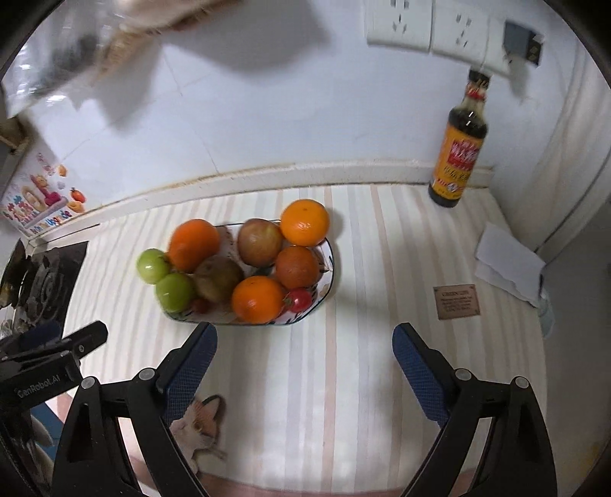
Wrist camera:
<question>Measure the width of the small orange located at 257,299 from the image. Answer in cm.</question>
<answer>approximately 6.0 centimetres</answer>
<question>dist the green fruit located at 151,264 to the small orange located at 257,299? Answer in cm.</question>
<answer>approximately 16.6 centimetres</answer>
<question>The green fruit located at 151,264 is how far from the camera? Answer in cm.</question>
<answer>approximately 27.6 centimetres</answer>
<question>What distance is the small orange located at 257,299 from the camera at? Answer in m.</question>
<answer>approximately 0.249 metres</answer>
